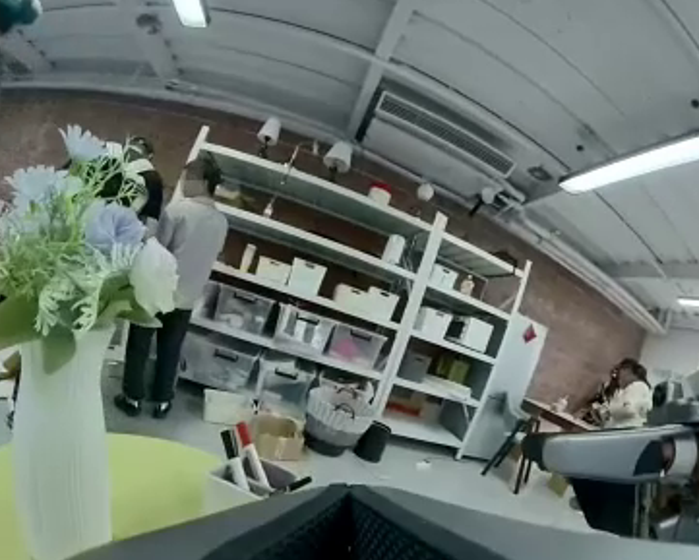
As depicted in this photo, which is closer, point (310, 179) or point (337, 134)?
point (310, 179)

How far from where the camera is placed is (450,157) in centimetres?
245.0

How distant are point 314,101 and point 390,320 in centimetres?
216.7

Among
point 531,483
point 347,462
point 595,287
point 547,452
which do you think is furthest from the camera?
point 595,287

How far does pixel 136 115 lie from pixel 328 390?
10.367 feet

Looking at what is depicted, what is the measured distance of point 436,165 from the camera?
2.631m

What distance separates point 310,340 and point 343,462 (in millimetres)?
864

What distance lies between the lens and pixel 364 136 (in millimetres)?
2603

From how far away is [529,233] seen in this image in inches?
117.21

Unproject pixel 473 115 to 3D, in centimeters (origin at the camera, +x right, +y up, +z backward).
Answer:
(97.4, 135.6, -222.1)

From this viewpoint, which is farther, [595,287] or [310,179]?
[595,287]

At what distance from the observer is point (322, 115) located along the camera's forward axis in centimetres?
274.4

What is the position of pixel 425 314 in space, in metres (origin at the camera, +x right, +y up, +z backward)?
(0.600, -0.264, -2.277)

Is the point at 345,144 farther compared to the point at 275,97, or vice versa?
the point at 275,97

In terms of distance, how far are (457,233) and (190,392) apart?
9.428 ft

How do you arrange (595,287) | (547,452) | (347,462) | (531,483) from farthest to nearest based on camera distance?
(595,287)
(531,483)
(347,462)
(547,452)

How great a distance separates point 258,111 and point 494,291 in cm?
293.8

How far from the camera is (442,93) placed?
6.284ft

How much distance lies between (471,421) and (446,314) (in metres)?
1.004

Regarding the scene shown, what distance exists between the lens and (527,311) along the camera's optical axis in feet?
10.373

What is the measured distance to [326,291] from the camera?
8.560 ft

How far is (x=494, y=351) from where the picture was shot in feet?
7.864

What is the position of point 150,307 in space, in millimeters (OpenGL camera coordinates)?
(-128, -12, -167)
